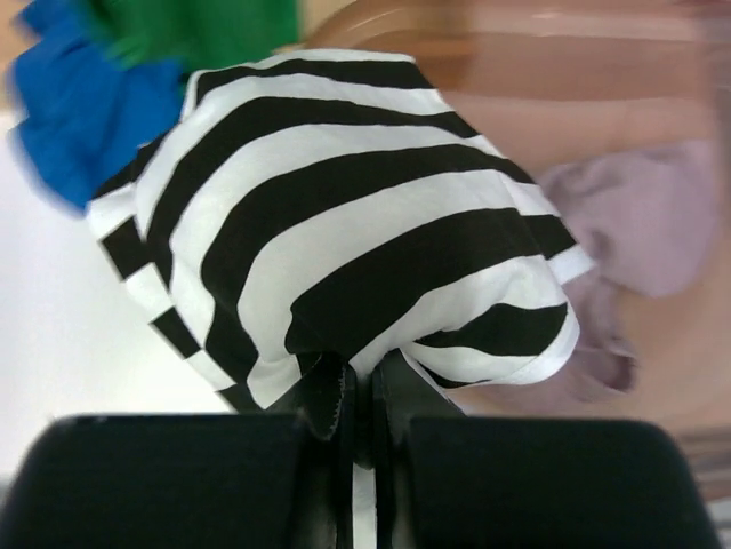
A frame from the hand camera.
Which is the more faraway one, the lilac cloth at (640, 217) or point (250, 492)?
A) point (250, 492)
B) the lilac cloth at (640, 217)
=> B
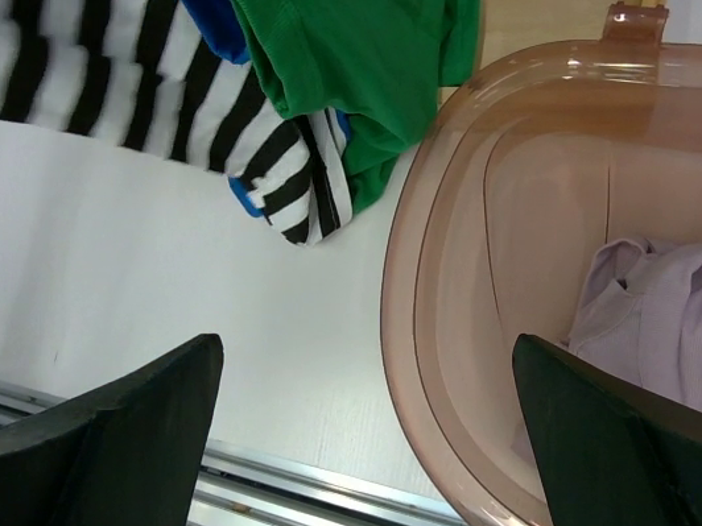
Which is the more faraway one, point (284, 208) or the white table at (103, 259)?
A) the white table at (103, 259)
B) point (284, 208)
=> A
